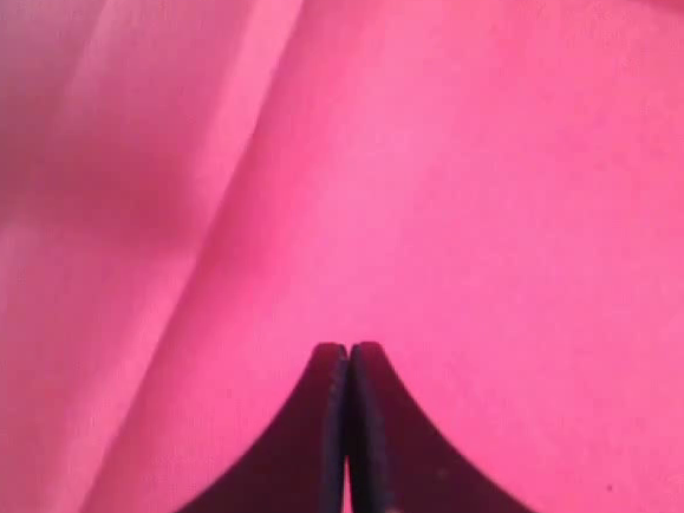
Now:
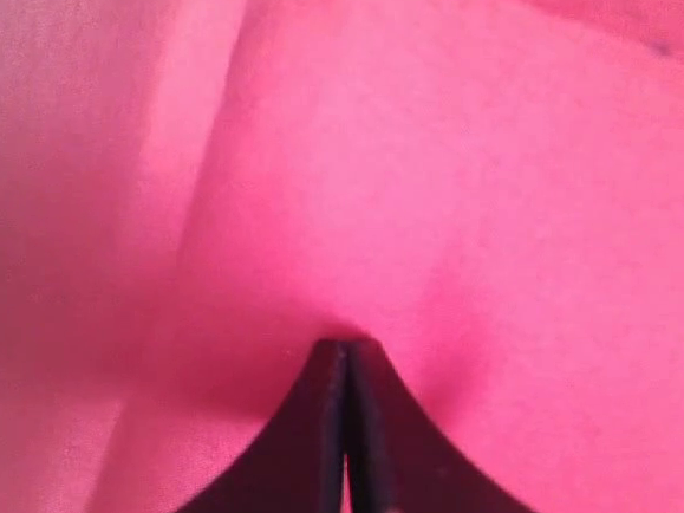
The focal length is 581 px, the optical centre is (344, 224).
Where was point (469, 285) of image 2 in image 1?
[543, 304]
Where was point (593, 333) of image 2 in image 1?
[634, 356]
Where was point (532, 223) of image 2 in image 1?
[595, 267]
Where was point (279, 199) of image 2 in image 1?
[416, 223]
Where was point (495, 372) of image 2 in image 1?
[555, 372]
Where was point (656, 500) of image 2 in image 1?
[672, 495]
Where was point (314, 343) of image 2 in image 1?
moved
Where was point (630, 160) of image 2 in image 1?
[674, 231]
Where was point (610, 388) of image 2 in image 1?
[643, 399]
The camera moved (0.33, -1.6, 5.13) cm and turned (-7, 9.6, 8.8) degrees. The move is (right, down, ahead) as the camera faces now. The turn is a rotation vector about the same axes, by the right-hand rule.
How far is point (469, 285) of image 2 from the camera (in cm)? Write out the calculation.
Same point in image 1: (543, 304)
Lens distortion: small
Corrected for the turn = (543, 304) rotated by (7, -9.6, -8.8) degrees = (443, 208)
Shift in y = 208 - 285 = -77 px
Pixels from centre = 208 - 224 = -16 px
Depth = (focal length * move down - pixels from centre * move ahead) / shift = (581 * (-1.6) - (-16) * 5.13) / (-77) = (-929.6 - (-82.08)) / (-77) = -847.52 / (-77) = 11.0 cm
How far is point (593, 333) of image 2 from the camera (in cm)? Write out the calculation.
Same point in image 1: (634, 356)
Lens distortion: small
Corrected for the turn = (634, 356) rotated by (7, -9.6, -8.8) degrees = (528, 242)
Shift in y = 242 - 333 = -91 px
Pixels from centre = 242 - 224 = 18 px
Depth = (focal length * move down - pixels from centre * move ahead) / shift = (581 * (-1.6) - 18 * 5.13) / (-91) = (-929.6 - 92.34) / (-91) = -1021.94 / (-91) = 11.2 cm
